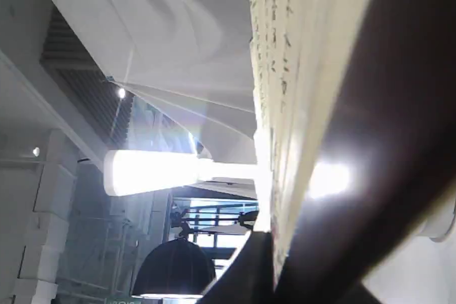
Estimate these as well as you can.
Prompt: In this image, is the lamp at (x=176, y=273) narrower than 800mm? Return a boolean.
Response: True

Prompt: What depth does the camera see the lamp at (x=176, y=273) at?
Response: Roughly 3561mm.

